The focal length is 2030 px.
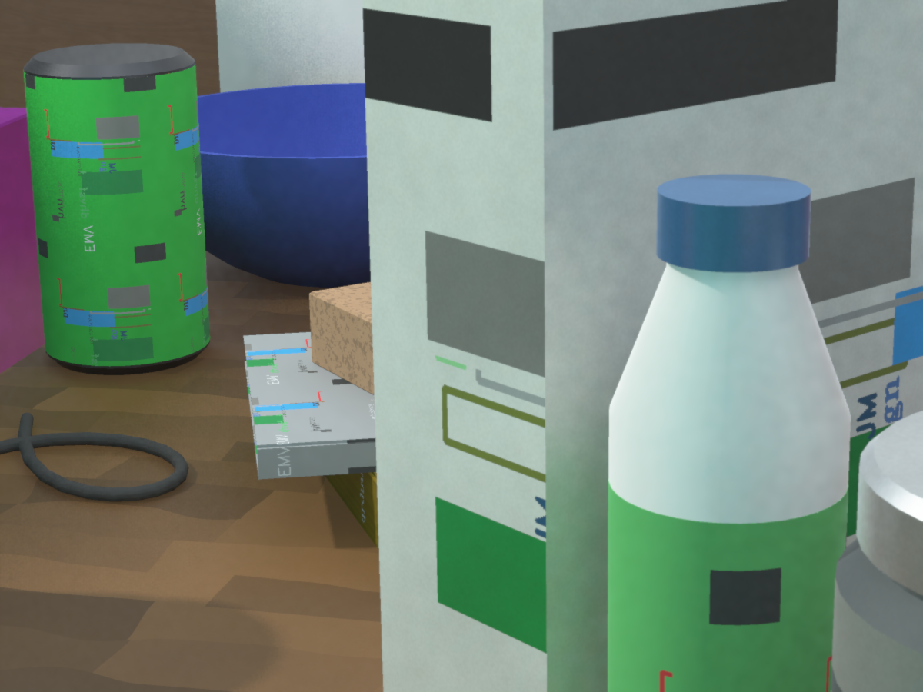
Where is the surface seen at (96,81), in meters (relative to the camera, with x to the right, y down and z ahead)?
(-0.137, -0.099, 0.761)

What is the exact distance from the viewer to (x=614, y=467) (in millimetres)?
410

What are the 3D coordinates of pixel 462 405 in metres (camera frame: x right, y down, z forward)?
(0.000, 0.013, 0.453)

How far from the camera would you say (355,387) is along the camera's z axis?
2.186 feet

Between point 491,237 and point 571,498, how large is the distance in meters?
0.060

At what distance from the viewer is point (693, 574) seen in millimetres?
398

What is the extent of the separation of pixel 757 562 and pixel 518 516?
0.067 m

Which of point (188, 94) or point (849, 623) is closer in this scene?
point (849, 623)

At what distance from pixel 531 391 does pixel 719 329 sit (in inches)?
2.22

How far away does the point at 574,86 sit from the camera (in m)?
0.417

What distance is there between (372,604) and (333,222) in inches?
12.32

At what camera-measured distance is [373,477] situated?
61.8 cm

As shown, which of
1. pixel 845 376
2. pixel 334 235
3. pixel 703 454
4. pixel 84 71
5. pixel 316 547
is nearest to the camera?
pixel 703 454

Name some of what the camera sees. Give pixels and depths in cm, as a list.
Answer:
- bottle (727, 455): 38.9 cm

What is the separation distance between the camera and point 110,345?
790mm

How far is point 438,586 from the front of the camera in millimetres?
473

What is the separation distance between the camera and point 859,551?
31.1 cm

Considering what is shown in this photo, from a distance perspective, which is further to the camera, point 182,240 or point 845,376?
point 182,240
